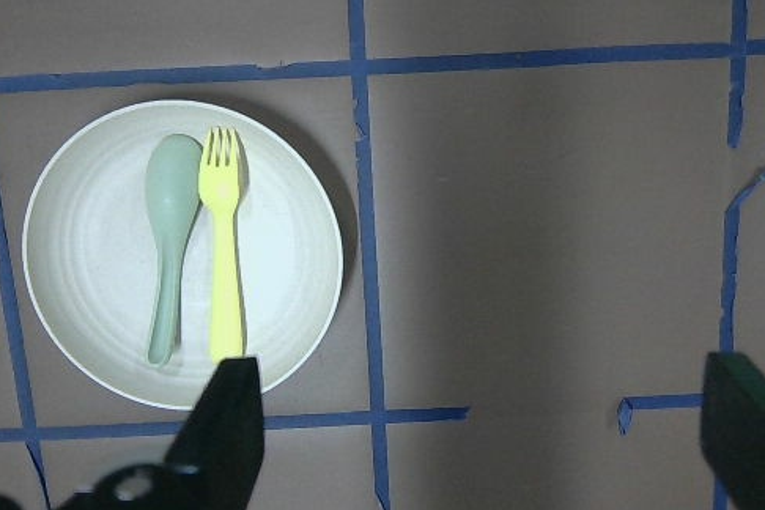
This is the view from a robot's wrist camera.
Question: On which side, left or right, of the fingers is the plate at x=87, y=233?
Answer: left

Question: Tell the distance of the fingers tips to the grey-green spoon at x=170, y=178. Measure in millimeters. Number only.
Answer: 354

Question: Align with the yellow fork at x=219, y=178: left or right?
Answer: left

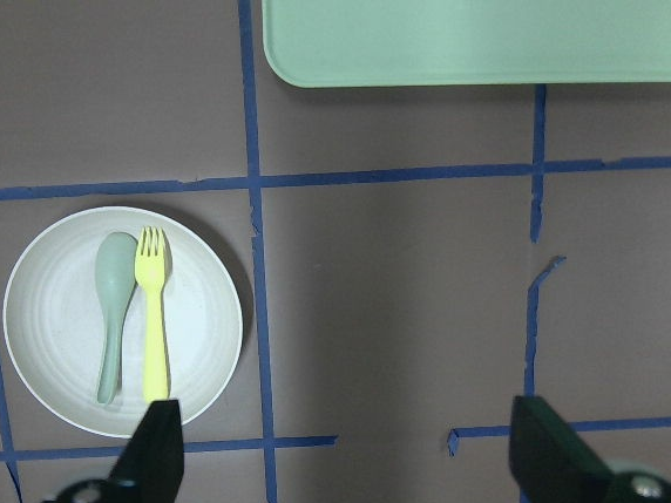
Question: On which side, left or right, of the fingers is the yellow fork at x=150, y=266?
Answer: left

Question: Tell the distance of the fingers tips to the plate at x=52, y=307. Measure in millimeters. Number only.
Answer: 396

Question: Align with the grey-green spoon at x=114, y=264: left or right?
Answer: left

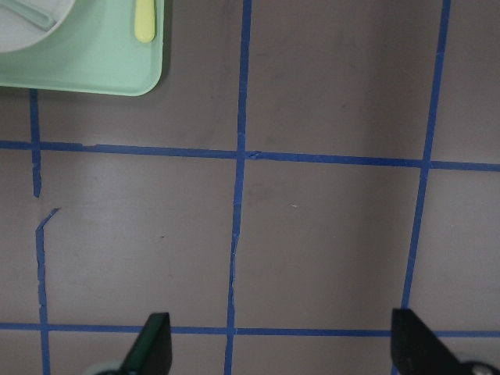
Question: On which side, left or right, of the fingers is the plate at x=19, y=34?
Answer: left

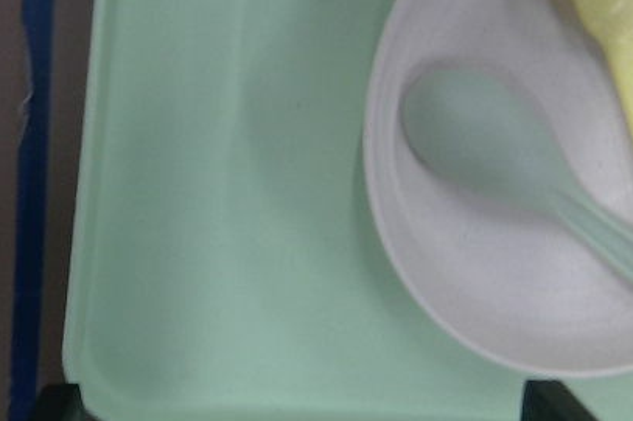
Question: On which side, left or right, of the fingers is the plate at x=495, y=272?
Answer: right

